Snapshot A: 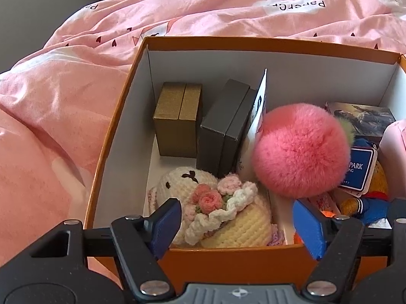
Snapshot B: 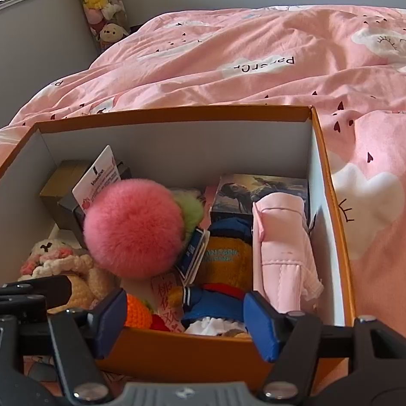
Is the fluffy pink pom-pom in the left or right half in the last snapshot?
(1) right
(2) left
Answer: (2)
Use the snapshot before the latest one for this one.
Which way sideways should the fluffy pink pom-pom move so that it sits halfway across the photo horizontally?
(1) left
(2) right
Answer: (1)
